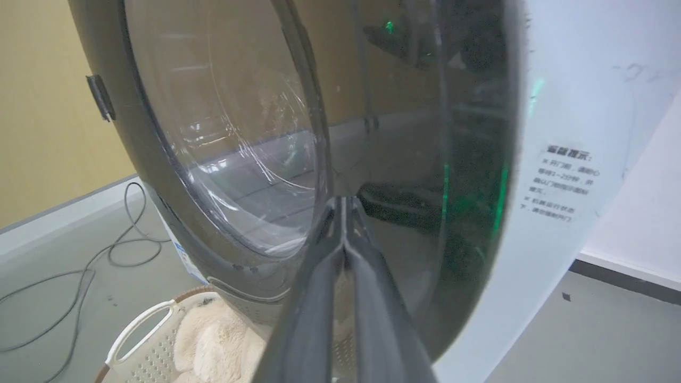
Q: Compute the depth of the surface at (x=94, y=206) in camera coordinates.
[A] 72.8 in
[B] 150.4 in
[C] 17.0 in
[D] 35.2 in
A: D
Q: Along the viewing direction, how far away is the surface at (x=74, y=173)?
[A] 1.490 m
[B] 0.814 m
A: B
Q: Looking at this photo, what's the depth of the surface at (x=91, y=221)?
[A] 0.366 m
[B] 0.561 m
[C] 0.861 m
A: C
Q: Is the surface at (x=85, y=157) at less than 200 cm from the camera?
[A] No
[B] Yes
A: B
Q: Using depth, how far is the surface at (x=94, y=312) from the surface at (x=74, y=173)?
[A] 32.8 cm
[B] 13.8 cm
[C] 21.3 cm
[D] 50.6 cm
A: D
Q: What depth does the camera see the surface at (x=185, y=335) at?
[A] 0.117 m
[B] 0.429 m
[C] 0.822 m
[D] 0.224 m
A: B
